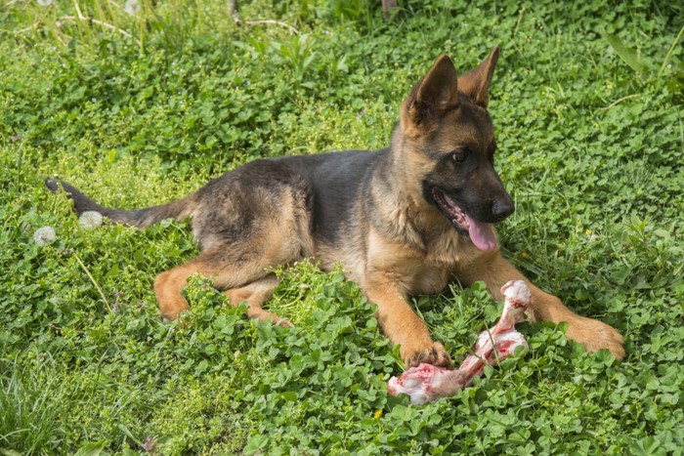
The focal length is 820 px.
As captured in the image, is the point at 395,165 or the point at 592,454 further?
the point at 395,165

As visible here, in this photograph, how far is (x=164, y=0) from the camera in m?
9.49

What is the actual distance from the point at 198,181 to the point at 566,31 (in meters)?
3.95

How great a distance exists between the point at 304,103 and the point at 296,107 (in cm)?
9

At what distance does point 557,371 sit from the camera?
485cm

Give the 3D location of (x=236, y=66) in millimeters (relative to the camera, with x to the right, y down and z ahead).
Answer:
(-1075, -1649, 8422)

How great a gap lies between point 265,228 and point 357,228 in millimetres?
681

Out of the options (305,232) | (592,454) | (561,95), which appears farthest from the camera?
(561,95)

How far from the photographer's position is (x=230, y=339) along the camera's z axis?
5277 millimetres

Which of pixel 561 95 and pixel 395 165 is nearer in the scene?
pixel 395 165

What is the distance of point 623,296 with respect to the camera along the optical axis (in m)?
5.45

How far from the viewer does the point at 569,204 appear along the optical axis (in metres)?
6.46

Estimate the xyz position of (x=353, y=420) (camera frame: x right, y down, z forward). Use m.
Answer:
(0.06, 1.08, 4.61)

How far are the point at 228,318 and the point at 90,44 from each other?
14.7 feet

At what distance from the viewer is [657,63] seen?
766 cm

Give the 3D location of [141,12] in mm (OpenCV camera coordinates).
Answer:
(-2104, -2263, 8625)

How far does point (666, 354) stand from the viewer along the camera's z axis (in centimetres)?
487

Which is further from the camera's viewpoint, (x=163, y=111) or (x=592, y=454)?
(x=163, y=111)

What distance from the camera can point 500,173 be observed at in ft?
22.5

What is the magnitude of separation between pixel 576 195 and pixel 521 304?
5.81 ft

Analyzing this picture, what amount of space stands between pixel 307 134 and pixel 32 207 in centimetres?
252

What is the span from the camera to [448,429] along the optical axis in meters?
4.47

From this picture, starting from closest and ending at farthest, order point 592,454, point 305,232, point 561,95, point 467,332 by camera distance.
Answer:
1. point 592,454
2. point 467,332
3. point 305,232
4. point 561,95
